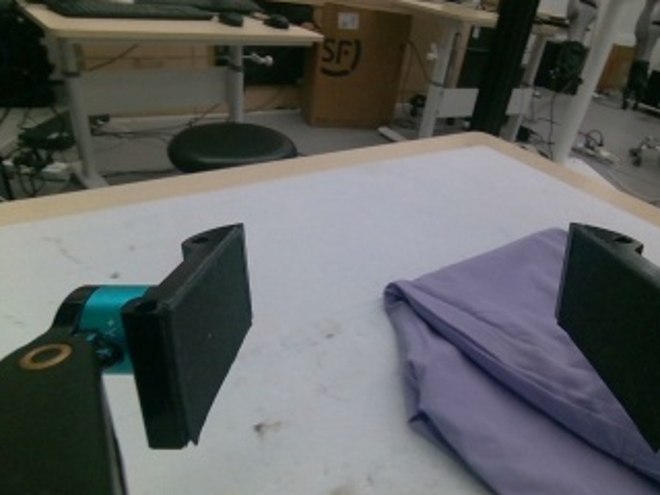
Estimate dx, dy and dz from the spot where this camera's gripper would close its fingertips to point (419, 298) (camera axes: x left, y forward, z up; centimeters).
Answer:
(-4.1, 17.8, -2.6)

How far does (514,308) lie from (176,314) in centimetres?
29.2

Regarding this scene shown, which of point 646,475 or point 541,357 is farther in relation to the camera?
point 541,357

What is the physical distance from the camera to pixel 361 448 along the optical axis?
21.8 cm

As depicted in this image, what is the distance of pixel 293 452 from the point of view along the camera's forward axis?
0.213 meters

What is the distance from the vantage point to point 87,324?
7.8cm

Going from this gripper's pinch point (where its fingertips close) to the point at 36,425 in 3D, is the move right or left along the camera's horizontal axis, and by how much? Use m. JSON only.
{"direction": "left", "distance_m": 0.051}

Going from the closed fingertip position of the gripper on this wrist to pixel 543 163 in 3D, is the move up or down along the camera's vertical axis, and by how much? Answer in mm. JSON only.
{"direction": "up", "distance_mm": 129}

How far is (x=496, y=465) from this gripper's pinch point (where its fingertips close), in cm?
15.7

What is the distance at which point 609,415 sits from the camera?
22.7 centimetres

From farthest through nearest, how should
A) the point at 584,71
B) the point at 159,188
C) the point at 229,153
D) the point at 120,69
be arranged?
the point at 584,71 → the point at 120,69 → the point at 229,153 → the point at 159,188

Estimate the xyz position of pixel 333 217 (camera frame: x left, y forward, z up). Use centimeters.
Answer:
(-0.4, 40.9, 2.7)

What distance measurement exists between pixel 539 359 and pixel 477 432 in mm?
77

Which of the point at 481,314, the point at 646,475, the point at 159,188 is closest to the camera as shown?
the point at 646,475

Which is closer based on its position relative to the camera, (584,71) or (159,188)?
(159,188)

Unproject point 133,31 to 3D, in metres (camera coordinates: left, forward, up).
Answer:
(0.507, 1.196, 0.559)

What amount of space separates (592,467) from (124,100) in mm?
1860

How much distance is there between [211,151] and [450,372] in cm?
95.1

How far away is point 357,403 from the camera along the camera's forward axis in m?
0.240

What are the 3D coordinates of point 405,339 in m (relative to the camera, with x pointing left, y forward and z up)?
(-0.047, 0.277, -0.057)

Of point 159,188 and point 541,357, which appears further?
point 159,188

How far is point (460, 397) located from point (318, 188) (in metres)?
0.267

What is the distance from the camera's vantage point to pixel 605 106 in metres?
3.792

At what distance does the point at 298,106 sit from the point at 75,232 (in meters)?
2.711

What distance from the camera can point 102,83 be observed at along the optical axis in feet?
5.394

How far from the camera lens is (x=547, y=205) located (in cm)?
49.0

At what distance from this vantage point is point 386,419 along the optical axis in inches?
9.19
